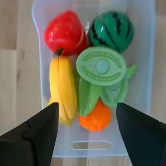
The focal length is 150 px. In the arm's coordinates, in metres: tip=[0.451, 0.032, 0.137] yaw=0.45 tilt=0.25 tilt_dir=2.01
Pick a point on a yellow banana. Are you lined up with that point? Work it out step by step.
Yellow banana: pixel (62, 87)
Spot straight below the gripper: (84, 92)
Gap right in the picture ~ -0.029 m
Gap up in the picture ~ 0.007 m
Picture right, in the arm's axes = (cos(yaw), sin(yaw)) = (cos(0.45), sin(0.45)) = (0.900, 0.435)
Picture up, in the arm's axes = (-sin(yaw), cos(yaw)) = (-0.435, 0.900)
Move = gap right * picture right + gap up * picture up = -0.029 * (0.900, 0.435) + 0.007 * (-0.435, 0.900) = (-0.029, -0.006) m
Target = tip + move = (0.451, 0.032) + (-0.029, -0.006) = (0.422, 0.026) m
Distance to move = sqrt((-0.029)**2 + (-0.006)**2) = 0.030 m
Lined up (within 0.02 m)? 0.030 >= 0.02, so no
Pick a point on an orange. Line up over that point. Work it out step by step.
Orange: pixel (94, 119)
Spot straight below the gripper: (84, 92)
Gap right in the picture ~ 0.016 m
Gap up in the picture ~ -0.045 m
Picture right, in the arm's axes = (cos(yaw), sin(yaw)) = (cos(0.45), sin(0.45)) = (0.900, 0.435)
Picture up, in the arm's axes = (-sin(yaw), cos(yaw)) = (-0.435, 0.900)
Move = gap right * picture right + gap up * picture up = 0.016 * (0.900, 0.435) + (-0.045) * (-0.435, 0.900) = (0.034, -0.034) m
Target = tip + move = (0.451, 0.032) + (0.034, -0.034) = (0.485, -0.002) m
Distance to move = sqrt(0.034**2 + (-0.034)**2) = 0.048 m
Lined up already (within 0.02 m)? 0.048 >= 0.02, so no
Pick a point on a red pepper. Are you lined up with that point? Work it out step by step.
Red pepper: pixel (64, 32)
Spot straight below the gripper: (84, 92)
Gap right in the picture ~ -0.026 m
Gap up in the picture ~ 0.079 m
Picture right, in the arm's axes = (cos(yaw), sin(yaw)) = (cos(0.45), sin(0.45)) = (0.900, 0.435)
Picture up, in the arm's axes = (-sin(yaw), cos(yaw)) = (-0.435, 0.900)
Move = gap right * picture right + gap up * picture up = -0.026 * (0.900, 0.435) + 0.079 * (-0.435, 0.900) = (-0.058, 0.060) m
Target = tip + move = (0.451, 0.032) + (-0.058, 0.060) = (0.393, 0.092) m
Distance to move = sqrt((-0.058)**2 + 0.060**2) = 0.083 m
Lined up (within 0.02 m)? 0.083 >= 0.02, so no
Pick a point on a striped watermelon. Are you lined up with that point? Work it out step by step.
Striped watermelon: pixel (111, 29)
Spot straight below the gripper: (84, 92)
Gap right in the picture ~ 0.035 m
Gap up in the picture ~ 0.081 m
Picture right, in the arm's axes = (cos(yaw), sin(yaw)) = (cos(0.45), sin(0.45)) = (0.900, 0.435)
Picture up, in the arm's axes = (-sin(yaw), cos(yaw)) = (-0.435, 0.900)
Move = gap right * picture right + gap up * picture up = 0.035 * (0.900, 0.435) + 0.081 * (-0.435, 0.900) = (-0.004, 0.088) m
Target = tip + move = (0.451, 0.032) + (-0.004, 0.088) = (0.447, 0.120) m
Distance to move = sqrt((-0.004)**2 + 0.088**2) = 0.088 m
Lined up (within 0.02 m)? 0.088 >= 0.02, so no
